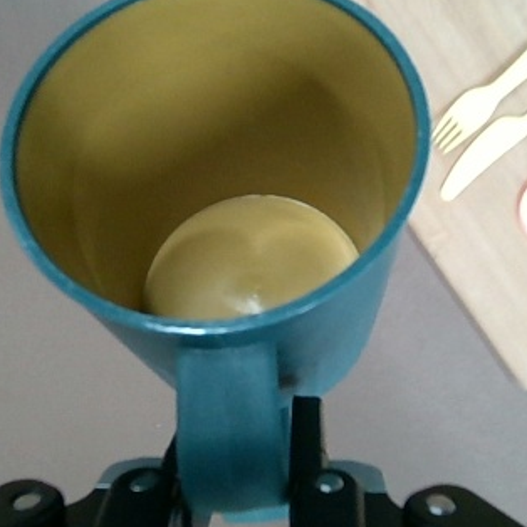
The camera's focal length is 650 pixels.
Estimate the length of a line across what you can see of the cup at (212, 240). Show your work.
True size ≈ 7.2 cm
Endpoints: (95, 316), (425, 103)
Size in the image = √((425 − 95)² + (316 − 103)²) = 393 px
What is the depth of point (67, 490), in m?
0.49
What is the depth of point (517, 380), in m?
0.52
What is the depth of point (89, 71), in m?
0.14
